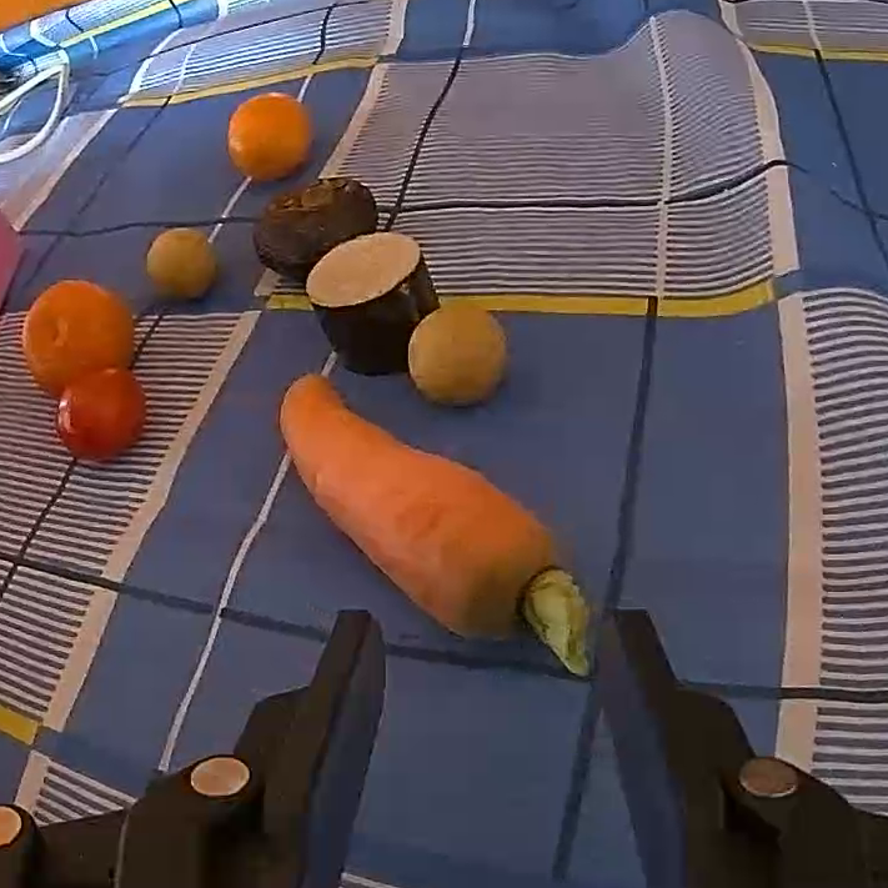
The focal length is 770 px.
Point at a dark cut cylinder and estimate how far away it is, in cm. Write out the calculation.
Pixel: (372, 295)
Edges: (324, 329), (429, 280)
Size in the image = √((429 − 324)² + (329 − 280)²) = 116 px
Actual size ≈ 3.2 cm
Depth = focal length × actual size ÷ size in the image = 770 × 3.2 ÷ 116 = 21.2 cm
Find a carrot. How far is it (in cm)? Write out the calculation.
Pixel: (470, 555)
Edges: (396, 585), (480, 474)
Size in the image = √((480 − 396)² + (585 − 474)²) = 139 px
Actual size ≈ 2.9 cm
Depth = focal length × actual size ÷ size in the image = 770 × 2.9 ÷ 139 = 16.1 cm
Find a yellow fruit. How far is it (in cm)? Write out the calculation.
Pixel: (456, 346)
Edges: (457, 304), (457, 405)
Size in the image = 405 − 304 = 101 px
Actual size ≈ 2.7 cm
Depth = focal length × actual size ÷ size in the image = 770 × 2.7 ÷ 101 = 20.6 cm
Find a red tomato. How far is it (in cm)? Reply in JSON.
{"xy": [103, 414], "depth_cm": 21.2}
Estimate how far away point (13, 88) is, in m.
0.517
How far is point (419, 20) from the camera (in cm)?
34.0
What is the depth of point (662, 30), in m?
0.280
